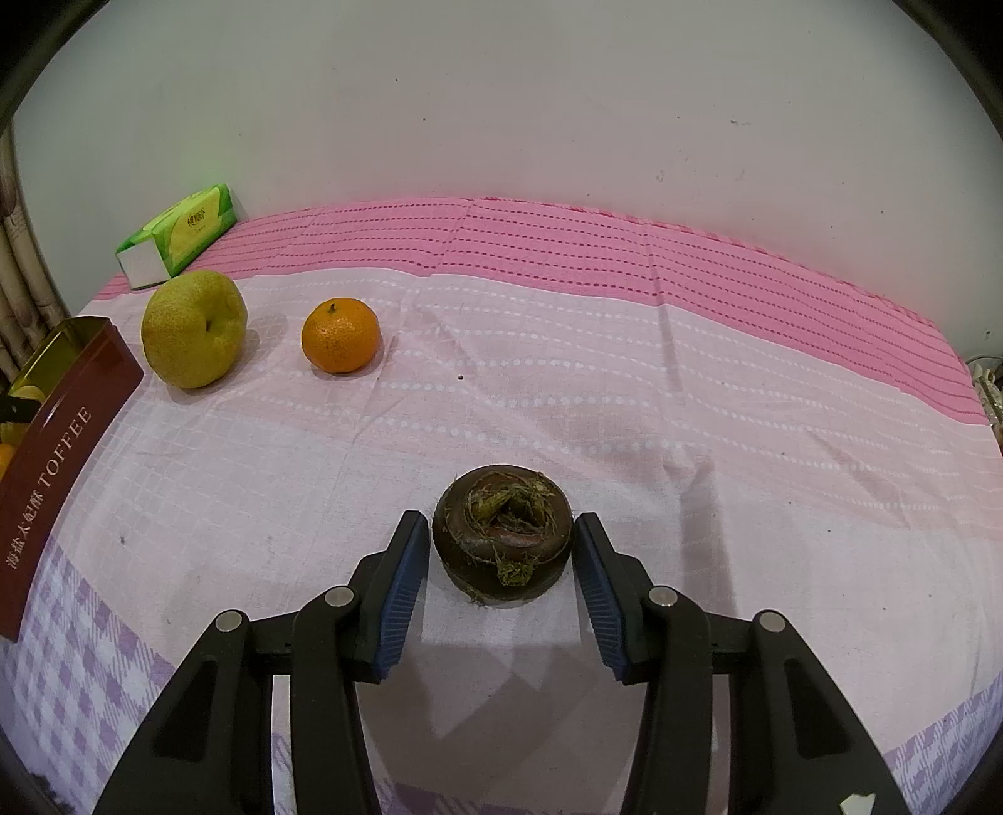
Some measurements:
**Seen from the wrist camera, is moving the dark brown fruit at (503, 519) toward the green pear-like fruit at (193, 332) a move to the right or to the left?**
Left.

**if the fingers only open to 30 mm, is the dark brown fruit at (503, 519) narrow enough for them? (Y/N)**
N.

**which way does the dark brown fruit at (503, 519) move in the image to get to the green pear-like fruit at (193, 332), up or down?**
Up.

